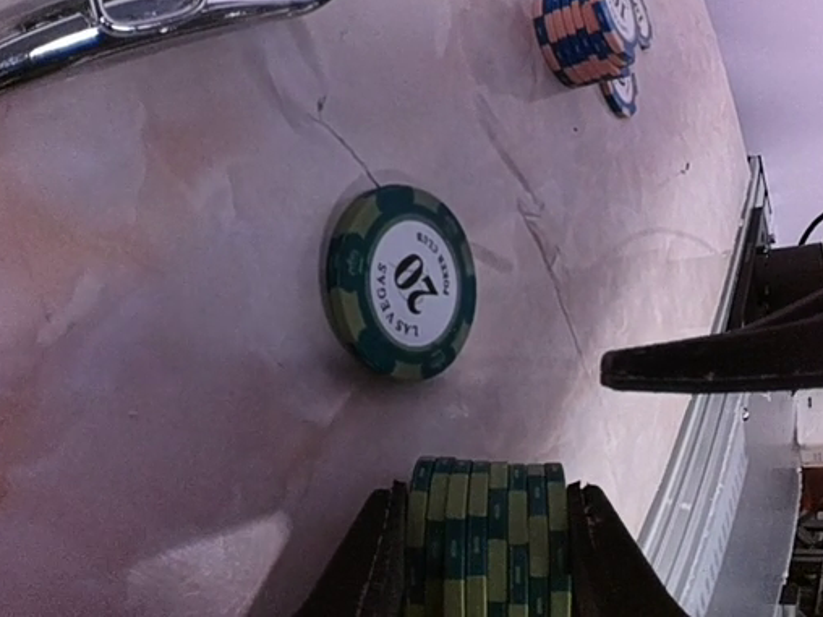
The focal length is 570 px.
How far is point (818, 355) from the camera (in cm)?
7.1
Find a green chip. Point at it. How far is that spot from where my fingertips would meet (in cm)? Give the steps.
Where the fingertips would meet: at (483, 512), depth ≈ 9.4 cm
Green chip: at (400, 264), depth ≈ 11.3 cm
Ahead = object depth - fingertip depth = 11.3 - 9.4 = 1.9 cm
Right of the fingertips ≈ -1.6 cm
Down from the fingertips ≈ -4.4 cm
Distance = √(ahead² + right² + down²) = √(1.9² + (-1.6)² + (-4.4)²) = 5.1 cm
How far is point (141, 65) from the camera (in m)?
0.08
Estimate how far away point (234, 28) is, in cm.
9.2
